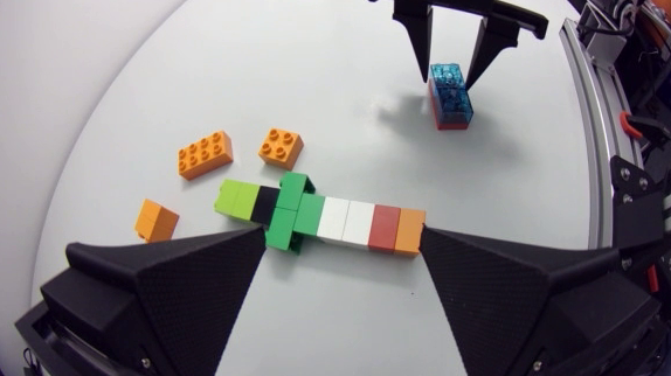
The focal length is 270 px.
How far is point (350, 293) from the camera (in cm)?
19.5
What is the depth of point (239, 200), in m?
0.211
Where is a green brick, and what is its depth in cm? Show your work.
Pixel: (312, 201)
Opposite edges: (303, 234), (314, 195)
Apparent size = √((314 − 303)² + (234 − 195)²) = 41 px
Actual size ≈ 3.0 cm
Depth = focal length × actual size ÷ apparent size = 270 × 3.0 ÷ 41 = 19.8 cm
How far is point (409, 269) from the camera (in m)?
0.196
